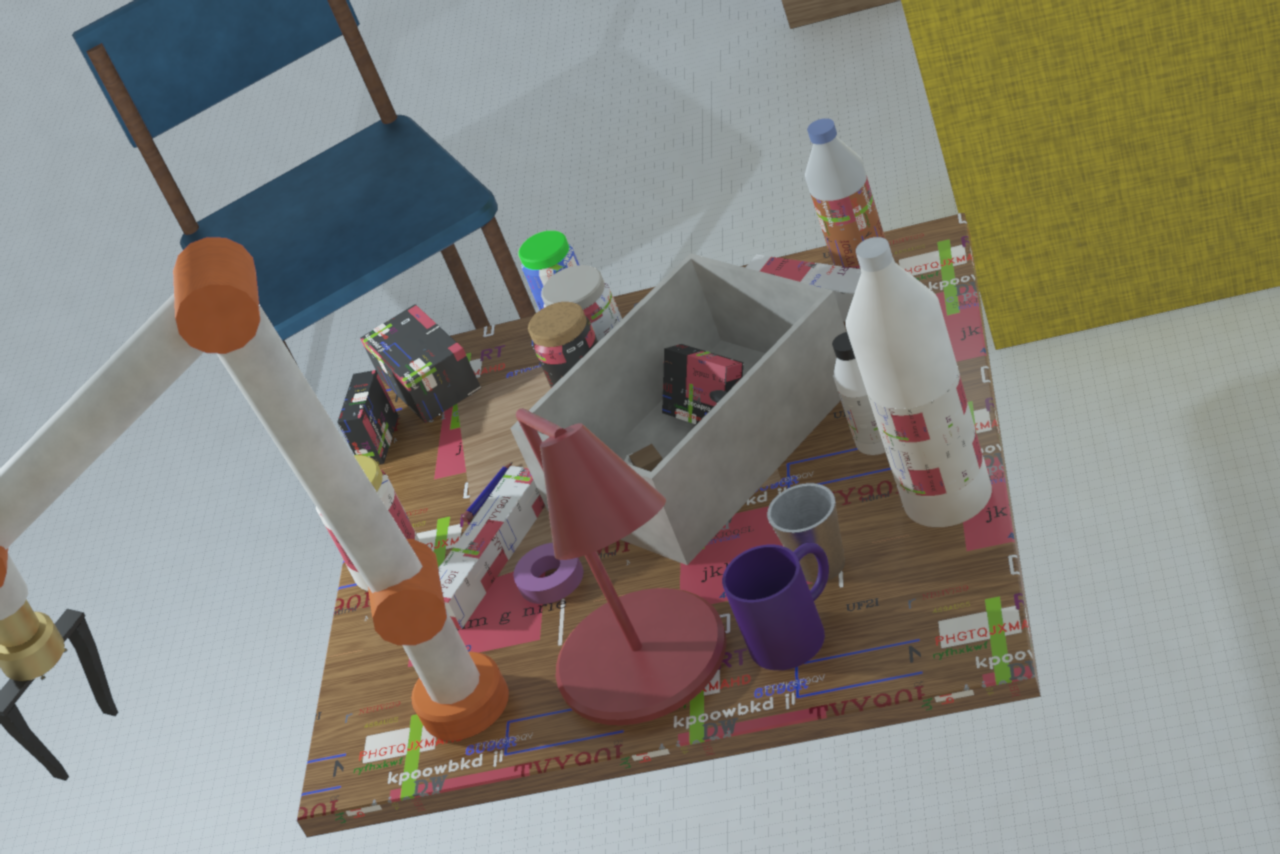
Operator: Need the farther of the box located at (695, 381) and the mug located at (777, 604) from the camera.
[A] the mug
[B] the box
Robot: B
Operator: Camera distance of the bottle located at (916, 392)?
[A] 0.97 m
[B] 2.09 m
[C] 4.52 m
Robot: B
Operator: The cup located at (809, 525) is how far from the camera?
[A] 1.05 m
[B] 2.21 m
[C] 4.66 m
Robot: B
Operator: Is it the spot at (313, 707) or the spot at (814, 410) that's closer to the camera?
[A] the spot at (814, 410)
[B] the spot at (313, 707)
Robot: A
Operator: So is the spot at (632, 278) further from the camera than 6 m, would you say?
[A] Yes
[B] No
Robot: B
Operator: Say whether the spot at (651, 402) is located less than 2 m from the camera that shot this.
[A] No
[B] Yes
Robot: A
